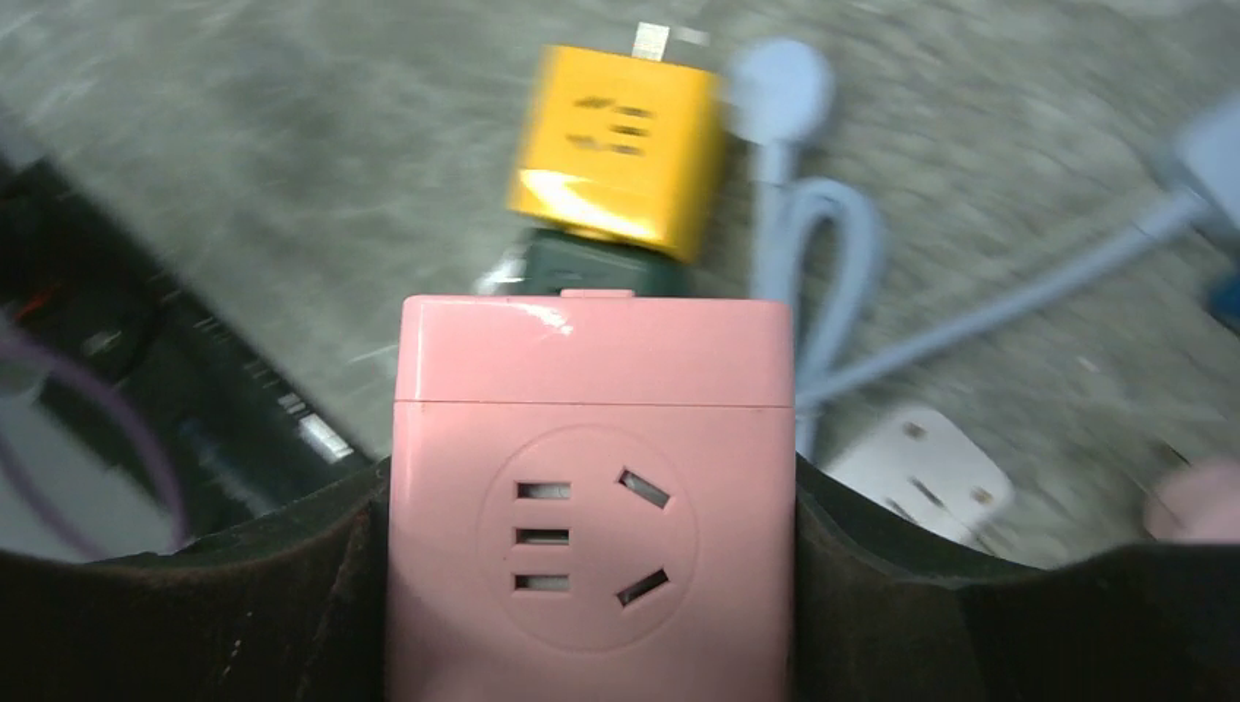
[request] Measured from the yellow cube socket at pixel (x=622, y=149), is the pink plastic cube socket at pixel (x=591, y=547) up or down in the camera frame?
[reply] down
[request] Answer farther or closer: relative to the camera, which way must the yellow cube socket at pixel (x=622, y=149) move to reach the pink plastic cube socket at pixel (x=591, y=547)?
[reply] closer
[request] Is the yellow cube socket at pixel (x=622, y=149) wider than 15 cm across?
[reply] nope
